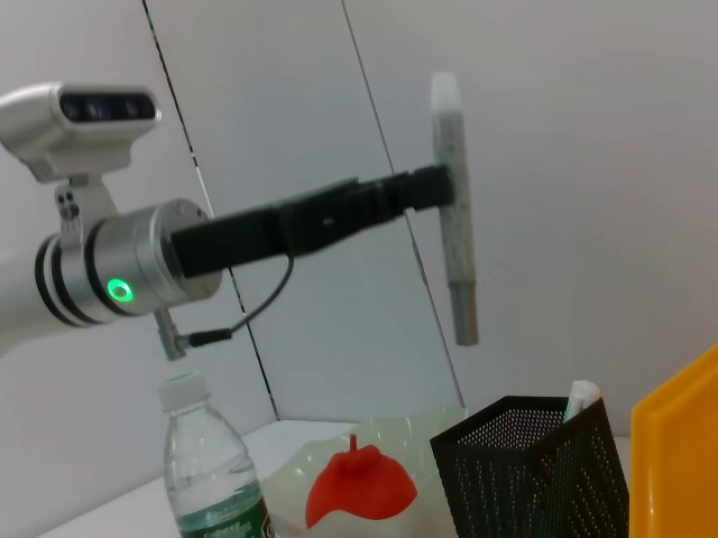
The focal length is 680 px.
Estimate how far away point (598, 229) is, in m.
0.57
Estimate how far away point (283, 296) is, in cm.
94.5
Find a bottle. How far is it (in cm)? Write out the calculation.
Pixel: (215, 498)
Opposite edges: (163, 474), (246, 450)
Apparent span = sqrt((246 - 163)**2 + (474 - 450)**2) = 86 px
True span ~ 5.6 cm
Distance = focal length * true span / apparent span = 680 * 5.6 / 86 = 44.3 cm
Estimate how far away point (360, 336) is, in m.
0.84
